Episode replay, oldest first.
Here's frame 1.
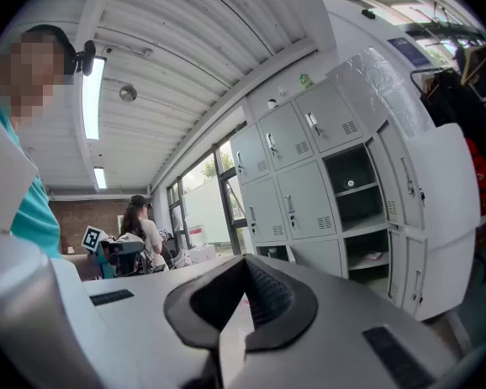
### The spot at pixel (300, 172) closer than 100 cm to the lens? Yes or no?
Yes.

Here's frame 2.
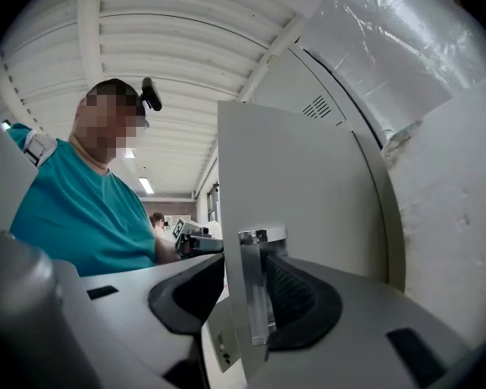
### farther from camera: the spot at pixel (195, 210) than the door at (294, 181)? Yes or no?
Yes.

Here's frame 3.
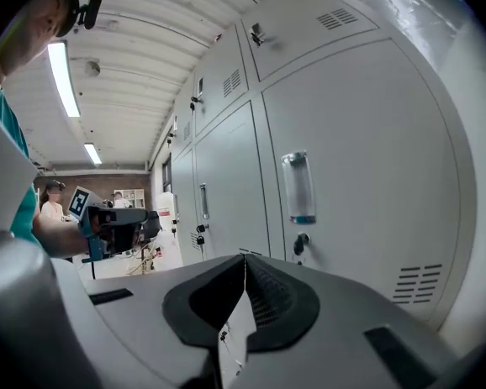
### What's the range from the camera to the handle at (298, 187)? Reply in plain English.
That's 18 cm.

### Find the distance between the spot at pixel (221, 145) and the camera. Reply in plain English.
31 cm or so.

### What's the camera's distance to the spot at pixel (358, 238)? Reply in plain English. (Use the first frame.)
About 75 cm.

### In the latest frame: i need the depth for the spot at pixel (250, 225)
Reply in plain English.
Depth: 26 cm.

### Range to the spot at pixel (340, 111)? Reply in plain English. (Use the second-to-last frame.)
About 20 cm.

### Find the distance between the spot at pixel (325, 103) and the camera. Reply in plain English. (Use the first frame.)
Approximately 58 cm.

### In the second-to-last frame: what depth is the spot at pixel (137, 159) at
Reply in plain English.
Somewhere near 248 cm.

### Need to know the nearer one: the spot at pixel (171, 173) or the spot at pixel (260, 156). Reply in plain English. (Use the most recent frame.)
The spot at pixel (260, 156).

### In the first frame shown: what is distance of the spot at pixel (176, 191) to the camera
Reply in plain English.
369 cm, roughly.

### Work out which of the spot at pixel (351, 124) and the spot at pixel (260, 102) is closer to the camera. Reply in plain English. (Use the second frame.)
It's the spot at pixel (351, 124).

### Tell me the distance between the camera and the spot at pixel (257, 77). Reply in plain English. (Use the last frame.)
Approximately 22 cm.

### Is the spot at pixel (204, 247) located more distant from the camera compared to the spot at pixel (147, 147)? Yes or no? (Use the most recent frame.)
No.

